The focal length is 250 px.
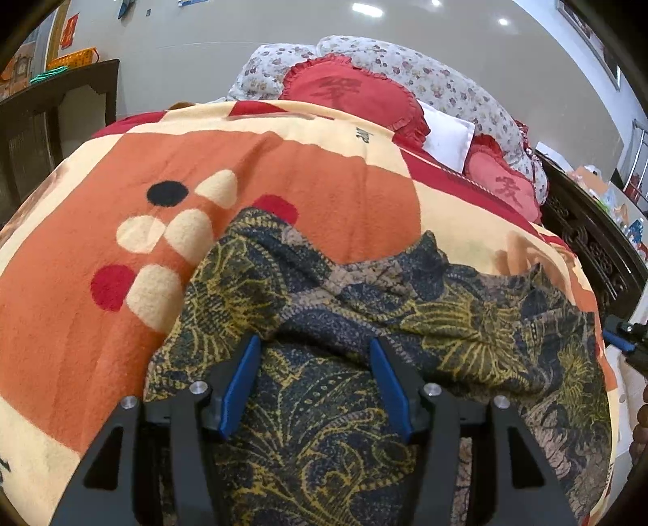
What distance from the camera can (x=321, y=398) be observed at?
3.74 inches

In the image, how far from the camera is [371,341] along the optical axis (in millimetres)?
107

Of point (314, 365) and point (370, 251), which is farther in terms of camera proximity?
point (370, 251)

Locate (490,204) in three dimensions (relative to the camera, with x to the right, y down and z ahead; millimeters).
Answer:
(227, -92, 249)

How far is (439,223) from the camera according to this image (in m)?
0.180

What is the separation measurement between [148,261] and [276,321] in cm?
7.0

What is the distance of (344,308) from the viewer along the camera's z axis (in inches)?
4.53

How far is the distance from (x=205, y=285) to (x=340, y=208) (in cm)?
10.6

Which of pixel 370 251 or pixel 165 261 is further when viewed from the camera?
pixel 370 251

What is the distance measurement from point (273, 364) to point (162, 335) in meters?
0.053

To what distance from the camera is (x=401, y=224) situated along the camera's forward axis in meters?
0.171

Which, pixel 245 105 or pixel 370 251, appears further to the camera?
pixel 245 105

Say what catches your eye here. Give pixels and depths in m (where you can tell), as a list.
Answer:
- red heart cushion (348, 96): 0.491 m
- patterned garment (364, 364): 0.108 m
- white pillow (445, 137): 0.564 m
- floral bolster (445, 81)

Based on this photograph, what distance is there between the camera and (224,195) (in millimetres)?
143

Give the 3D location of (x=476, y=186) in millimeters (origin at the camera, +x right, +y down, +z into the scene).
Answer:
(249, -136, 300)

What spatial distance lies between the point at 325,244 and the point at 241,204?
61 millimetres

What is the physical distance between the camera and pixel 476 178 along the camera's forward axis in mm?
633

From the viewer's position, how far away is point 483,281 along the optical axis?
0.164m
